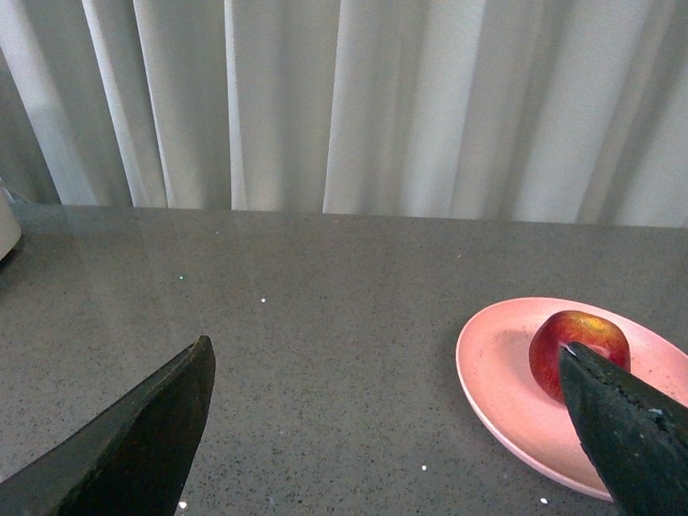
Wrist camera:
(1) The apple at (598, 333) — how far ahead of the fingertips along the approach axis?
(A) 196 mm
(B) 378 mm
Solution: (A)
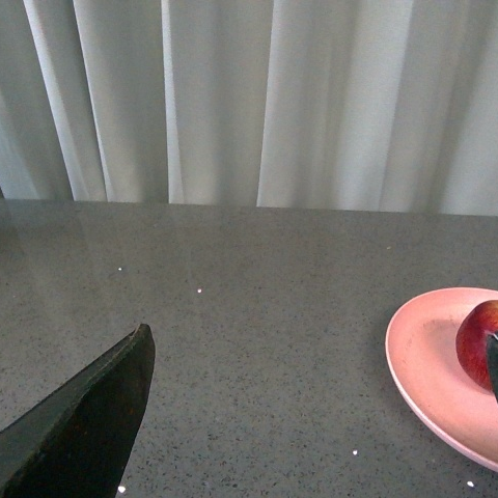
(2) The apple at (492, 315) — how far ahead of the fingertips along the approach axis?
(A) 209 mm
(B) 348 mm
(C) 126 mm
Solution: (A)
